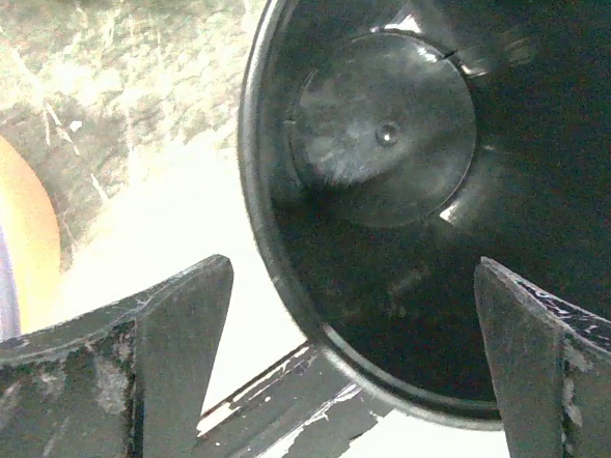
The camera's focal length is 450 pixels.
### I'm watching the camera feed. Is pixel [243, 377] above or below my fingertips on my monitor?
below

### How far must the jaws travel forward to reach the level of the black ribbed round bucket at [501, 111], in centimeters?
about 16.8 cm

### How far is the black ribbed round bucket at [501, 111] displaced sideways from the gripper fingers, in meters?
right: 0.095 m

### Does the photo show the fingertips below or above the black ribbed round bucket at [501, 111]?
below

